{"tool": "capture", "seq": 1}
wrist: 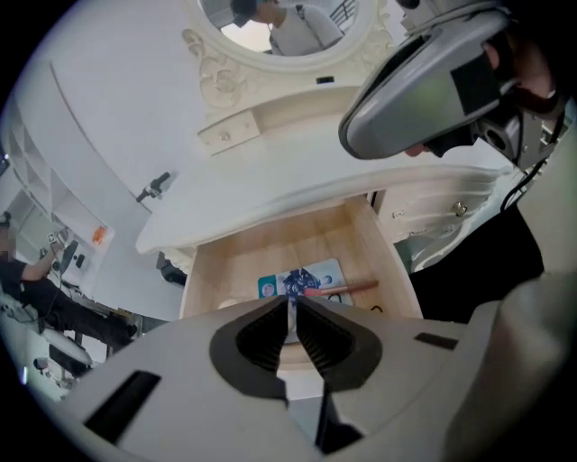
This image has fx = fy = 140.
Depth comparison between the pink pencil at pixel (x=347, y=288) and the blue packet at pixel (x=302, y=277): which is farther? The blue packet.
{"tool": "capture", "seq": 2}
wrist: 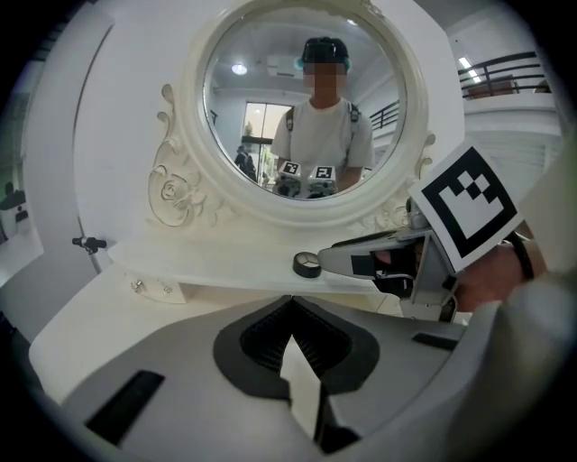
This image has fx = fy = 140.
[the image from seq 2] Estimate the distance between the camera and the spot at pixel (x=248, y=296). About 25.2 cm.
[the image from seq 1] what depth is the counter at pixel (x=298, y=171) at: About 17.9 cm.
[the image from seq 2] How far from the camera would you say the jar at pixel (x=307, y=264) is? About 20.3 cm.
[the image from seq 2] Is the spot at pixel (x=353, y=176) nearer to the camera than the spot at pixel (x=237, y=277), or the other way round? The spot at pixel (x=237, y=277).
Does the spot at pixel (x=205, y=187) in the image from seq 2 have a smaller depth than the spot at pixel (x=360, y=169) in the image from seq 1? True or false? False.
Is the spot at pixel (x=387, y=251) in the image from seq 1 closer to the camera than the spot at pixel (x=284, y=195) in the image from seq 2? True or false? True.
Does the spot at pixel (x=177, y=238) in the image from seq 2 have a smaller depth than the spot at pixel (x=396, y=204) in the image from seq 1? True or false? False.
